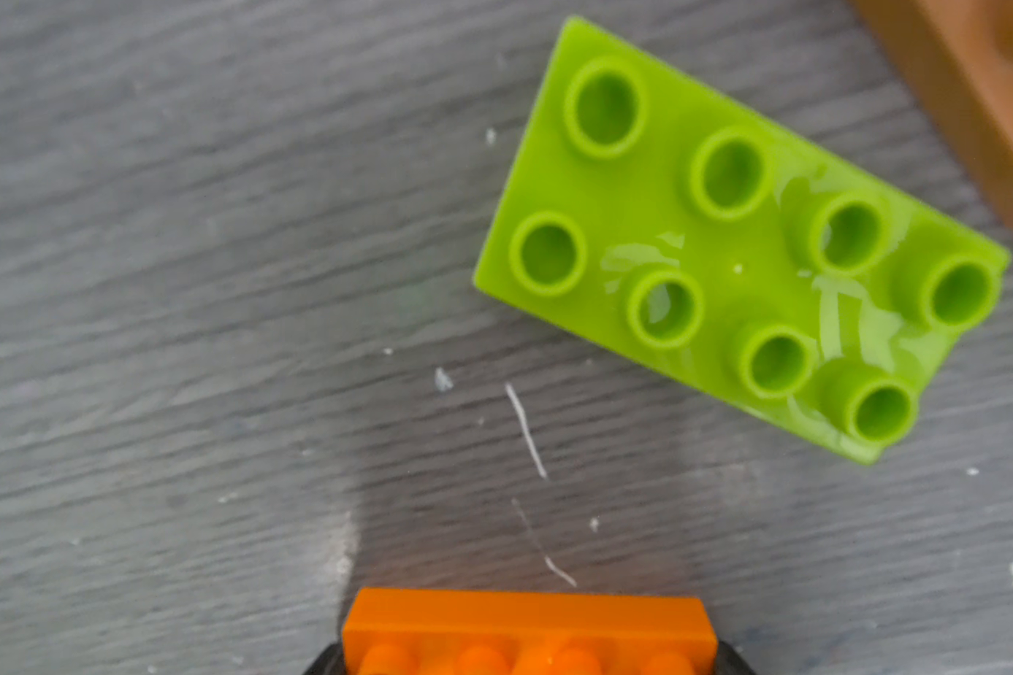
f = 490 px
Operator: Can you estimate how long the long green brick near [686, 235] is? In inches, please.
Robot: 2.3
